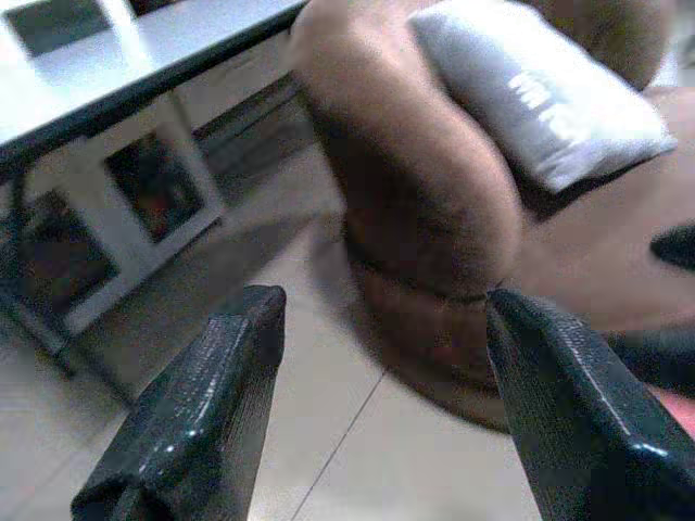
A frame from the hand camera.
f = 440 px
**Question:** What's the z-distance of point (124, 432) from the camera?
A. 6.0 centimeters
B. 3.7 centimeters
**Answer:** A

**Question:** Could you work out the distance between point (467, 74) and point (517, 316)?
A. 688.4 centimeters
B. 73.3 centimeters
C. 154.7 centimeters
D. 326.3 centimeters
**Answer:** B

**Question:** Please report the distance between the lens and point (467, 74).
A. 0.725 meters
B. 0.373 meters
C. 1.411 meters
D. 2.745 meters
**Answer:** A

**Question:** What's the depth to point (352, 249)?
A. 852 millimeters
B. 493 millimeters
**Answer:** A

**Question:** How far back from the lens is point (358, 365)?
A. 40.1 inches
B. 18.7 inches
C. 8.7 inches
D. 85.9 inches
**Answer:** A

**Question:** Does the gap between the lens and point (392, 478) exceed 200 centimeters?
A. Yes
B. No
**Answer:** B

